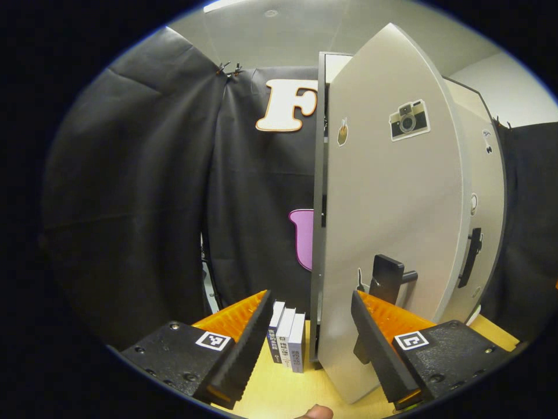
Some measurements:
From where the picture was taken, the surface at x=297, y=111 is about 62.4 centimetres away.
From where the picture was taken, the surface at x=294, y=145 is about 64.1 centimetres away.
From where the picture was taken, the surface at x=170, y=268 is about 47.0 centimetres away.
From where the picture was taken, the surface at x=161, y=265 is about 43.4 centimetres away.
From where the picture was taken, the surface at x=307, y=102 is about 60.6 centimetres away.
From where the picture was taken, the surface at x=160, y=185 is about 43.7 centimetres away.
